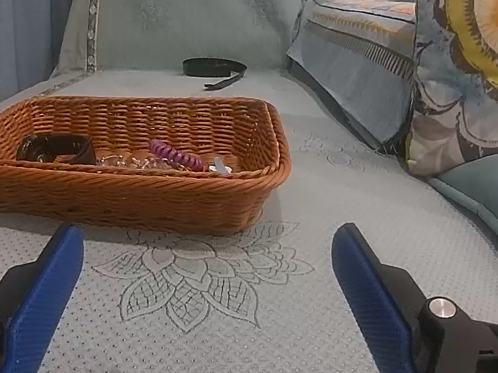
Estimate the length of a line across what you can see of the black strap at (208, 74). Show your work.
Real span ≈ 16.8 cm
Edges: (185, 74), (243, 74)
Span in pixels = 243 - 185 = 58 px
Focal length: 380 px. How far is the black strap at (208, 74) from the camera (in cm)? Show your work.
Depth = focal length * real span / span in pixels = 380 * 16.8 / 58 = 110.1 cm
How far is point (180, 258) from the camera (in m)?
0.259
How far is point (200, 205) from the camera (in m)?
0.263
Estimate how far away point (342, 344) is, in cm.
18.2
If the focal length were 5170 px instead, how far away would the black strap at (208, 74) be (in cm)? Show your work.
Depth = focal length * real span / span in pixels = 5170 * 16.8 / 58 = 1497.5 cm
